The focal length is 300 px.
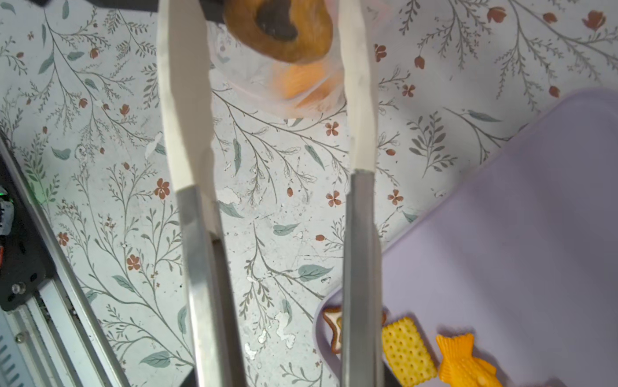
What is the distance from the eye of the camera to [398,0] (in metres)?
0.29

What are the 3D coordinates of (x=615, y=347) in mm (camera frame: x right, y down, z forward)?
(231, 109, 236)

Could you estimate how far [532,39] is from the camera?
0.27 meters

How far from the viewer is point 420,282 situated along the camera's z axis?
10.13 inches

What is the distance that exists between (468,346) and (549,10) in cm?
27.6

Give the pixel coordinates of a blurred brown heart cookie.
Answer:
[281, 12]

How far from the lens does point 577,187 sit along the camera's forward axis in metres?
0.25

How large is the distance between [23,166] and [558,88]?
1.826ft

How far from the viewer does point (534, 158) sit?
0.850 ft

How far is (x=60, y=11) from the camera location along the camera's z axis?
0.35 metres

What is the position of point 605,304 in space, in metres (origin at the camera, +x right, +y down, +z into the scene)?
(0.227, 0.080, 0.240)

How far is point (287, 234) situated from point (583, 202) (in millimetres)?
244

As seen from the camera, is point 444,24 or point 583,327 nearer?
point 583,327

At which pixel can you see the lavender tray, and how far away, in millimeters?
[557,217], 252 millimeters

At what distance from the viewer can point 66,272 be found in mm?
305

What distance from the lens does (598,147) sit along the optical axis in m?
0.25

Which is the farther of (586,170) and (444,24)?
(444,24)

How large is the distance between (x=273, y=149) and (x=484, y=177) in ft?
0.62

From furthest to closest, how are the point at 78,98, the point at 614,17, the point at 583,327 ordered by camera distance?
the point at 78,98 > the point at 614,17 > the point at 583,327
